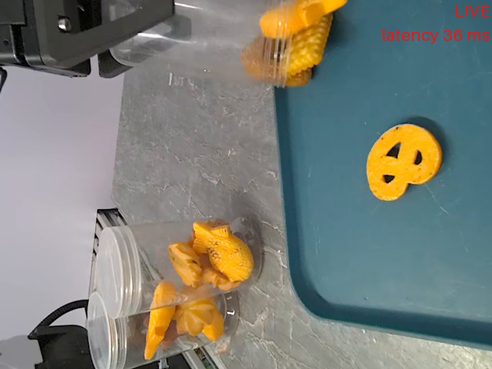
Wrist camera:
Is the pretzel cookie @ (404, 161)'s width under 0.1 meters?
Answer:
yes
